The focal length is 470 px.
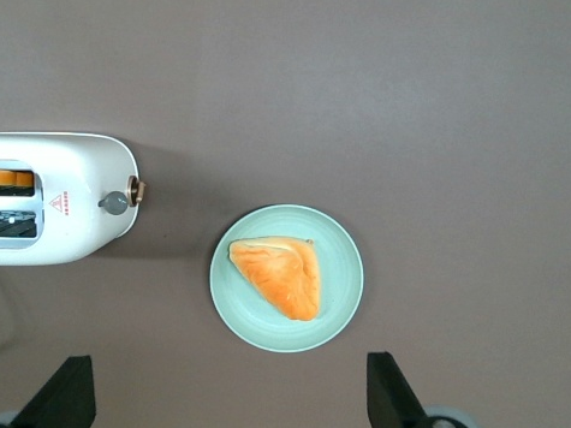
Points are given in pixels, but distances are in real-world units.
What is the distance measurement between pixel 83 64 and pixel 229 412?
515 mm

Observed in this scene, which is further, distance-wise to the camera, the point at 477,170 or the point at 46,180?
the point at 477,170

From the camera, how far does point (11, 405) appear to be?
65.1 centimetres

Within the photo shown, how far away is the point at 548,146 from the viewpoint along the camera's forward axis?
61.5 centimetres

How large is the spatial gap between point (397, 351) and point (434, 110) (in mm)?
331

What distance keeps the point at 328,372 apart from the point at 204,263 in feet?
0.75

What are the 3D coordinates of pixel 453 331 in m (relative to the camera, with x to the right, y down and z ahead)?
(0.230, 0.160, 0.654)

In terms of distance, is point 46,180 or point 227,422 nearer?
point 46,180

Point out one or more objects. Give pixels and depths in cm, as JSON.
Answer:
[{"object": "small grey round toaster button", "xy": [114, 203], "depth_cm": 46.0}]

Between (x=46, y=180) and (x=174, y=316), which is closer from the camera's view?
(x=46, y=180)

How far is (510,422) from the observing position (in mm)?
680

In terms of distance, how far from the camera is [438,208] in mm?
624

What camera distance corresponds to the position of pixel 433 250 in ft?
2.08

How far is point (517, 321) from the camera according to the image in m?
0.66

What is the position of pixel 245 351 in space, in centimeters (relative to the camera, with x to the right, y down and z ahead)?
(-5.6, 19.0, 64.8)

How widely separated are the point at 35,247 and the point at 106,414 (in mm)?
327

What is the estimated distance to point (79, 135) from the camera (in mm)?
563

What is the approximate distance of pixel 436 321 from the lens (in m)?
0.65
